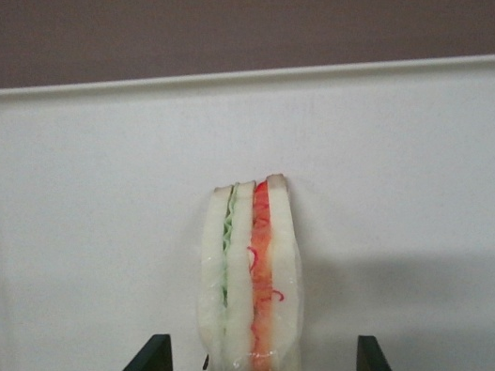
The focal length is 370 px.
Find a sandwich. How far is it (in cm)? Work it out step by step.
Location: (249, 317)
Endpoints: (198, 309), (303, 314)
Size in the image = √((303 - 198)² + (314 - 309)²) = 105 px
Actual size ≈ 4.9 cm
Depth = focal length · actual size / size in the image = 370 · 4.9 / 105 = 17.3 cm
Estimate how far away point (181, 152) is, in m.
0.234
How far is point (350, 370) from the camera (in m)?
0.240
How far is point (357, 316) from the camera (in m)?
0.237
